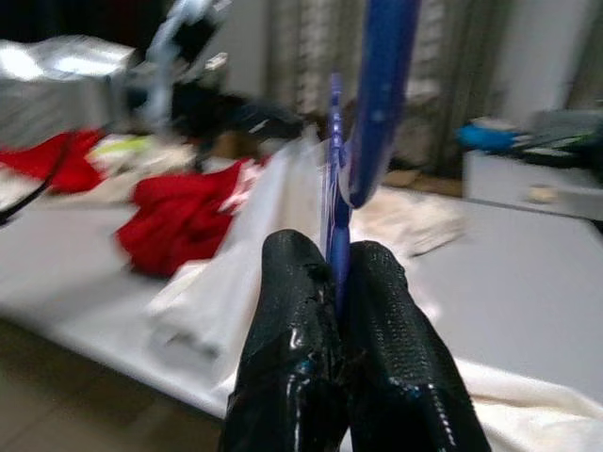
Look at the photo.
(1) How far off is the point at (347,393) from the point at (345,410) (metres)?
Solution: Approx. 0.003 m
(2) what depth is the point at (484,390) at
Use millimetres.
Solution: Approx. 265 mm
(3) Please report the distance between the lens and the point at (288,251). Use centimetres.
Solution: Approx. 8.3 cm
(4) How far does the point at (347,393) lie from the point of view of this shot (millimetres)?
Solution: Approx. 64 mm
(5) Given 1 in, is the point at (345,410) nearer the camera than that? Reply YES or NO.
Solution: NO
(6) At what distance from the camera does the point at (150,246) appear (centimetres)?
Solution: Approx. 46.2 cm
